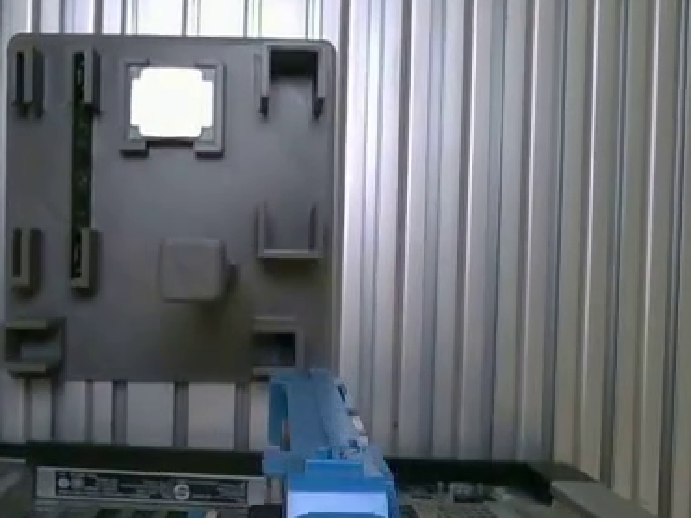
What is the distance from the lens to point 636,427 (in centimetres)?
48.3

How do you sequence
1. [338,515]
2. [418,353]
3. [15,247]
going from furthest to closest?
[418,353]
[15,247]
[338,515]

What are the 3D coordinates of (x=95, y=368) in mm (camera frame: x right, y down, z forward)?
(-156, 69, 443)

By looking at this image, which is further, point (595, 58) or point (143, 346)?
point (595, 58)

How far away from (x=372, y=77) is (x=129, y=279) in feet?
0.657

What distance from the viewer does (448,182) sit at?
1.564 feet

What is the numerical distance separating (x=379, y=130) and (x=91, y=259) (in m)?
0.197

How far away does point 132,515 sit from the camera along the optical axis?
36.7cm

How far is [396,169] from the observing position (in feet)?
1.554

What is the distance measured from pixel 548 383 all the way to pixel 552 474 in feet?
0.200

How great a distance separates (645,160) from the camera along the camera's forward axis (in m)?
0.495

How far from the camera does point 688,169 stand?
1.627 ft

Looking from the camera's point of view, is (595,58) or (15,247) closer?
(15,247)

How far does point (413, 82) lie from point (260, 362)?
0.663 ft

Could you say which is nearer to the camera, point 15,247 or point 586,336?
point 15,247

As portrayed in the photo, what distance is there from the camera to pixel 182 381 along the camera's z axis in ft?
1.481

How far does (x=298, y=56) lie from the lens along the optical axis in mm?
444

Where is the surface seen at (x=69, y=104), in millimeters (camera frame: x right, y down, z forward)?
(-160, -90, 418)

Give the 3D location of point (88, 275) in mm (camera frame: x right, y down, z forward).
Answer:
(-153, 10, 425)

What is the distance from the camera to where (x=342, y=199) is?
470 millimetres

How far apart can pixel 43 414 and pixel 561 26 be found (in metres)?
0.416

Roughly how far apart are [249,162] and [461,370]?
0.619ft

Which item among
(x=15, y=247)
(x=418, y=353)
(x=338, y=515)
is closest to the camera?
(x=338, y=515)
